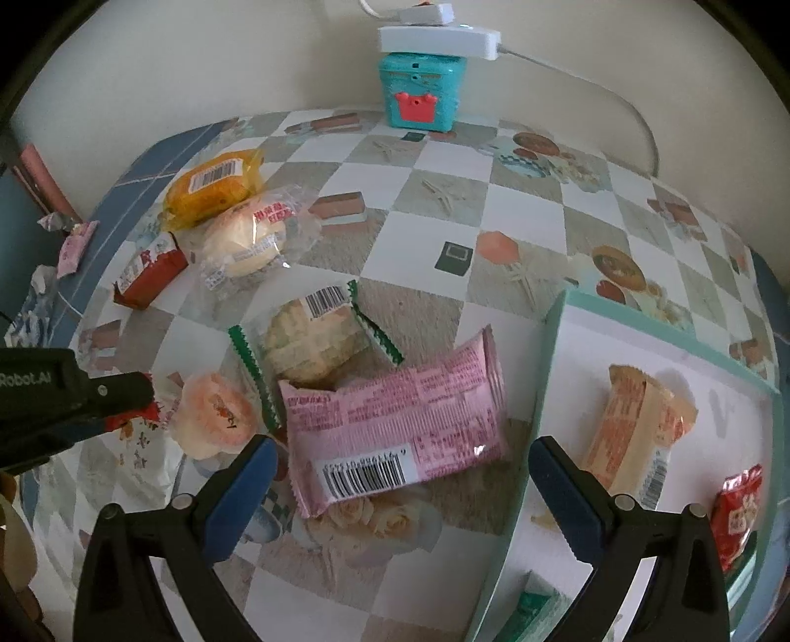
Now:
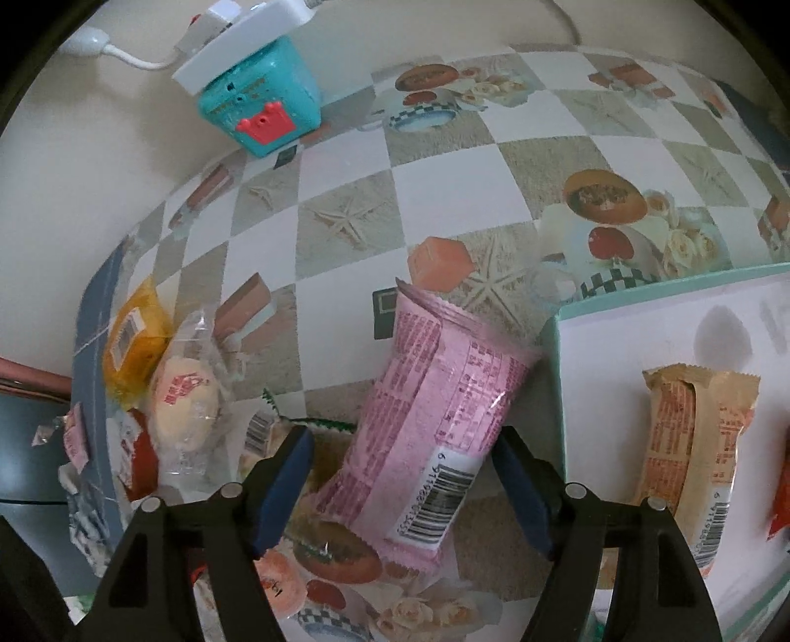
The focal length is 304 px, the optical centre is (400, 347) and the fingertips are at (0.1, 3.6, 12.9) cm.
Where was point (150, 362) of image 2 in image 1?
[218, 207]
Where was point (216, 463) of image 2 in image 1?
[236, 301]
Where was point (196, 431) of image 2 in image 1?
[253, 257]
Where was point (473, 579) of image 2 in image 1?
[429, 486]
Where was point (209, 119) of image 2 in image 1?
[381, 75]
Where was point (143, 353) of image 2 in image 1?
[220, 195]
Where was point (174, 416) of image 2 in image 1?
[250, 231]
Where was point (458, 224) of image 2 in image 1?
[519, 233]
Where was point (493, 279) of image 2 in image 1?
[528, 272]
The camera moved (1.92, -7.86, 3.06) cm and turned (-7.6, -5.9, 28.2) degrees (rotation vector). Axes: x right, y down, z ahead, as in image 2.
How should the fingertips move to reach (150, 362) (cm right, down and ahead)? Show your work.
In image 1: (218, 207)
Lens distortion: too large to triangulate
Estimated depth ≈ 18.9 cm
Right of the camera ≈ -20.7 cm
Down from the camera ≈ 1.2 cm
Offset = (right, down, depth) − fingertips = (-20.7, 1.2, 18.9) − (0.1, 3.6, 12.9) = (-20.8, -2.4, 6.0) cm
Would the fingertips close on that exact spot? no
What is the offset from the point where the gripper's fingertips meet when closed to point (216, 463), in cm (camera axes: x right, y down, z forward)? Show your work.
In image 1: (236, 301)
Lens distortion: too large to triangulate
Estimated depth ≈ 16.4 cm
Right of the camera ≈ -12.2 cm
Down from the camera ≈ 7.7 cm
Offset = (right, down, depth) − fingertips = (-12.2, 7.7, 16.4) − (0.1, 3.6, 12.9) = (-12.3, 4.1, 3.5) cm
Would the fingertips close on that exact spot? no
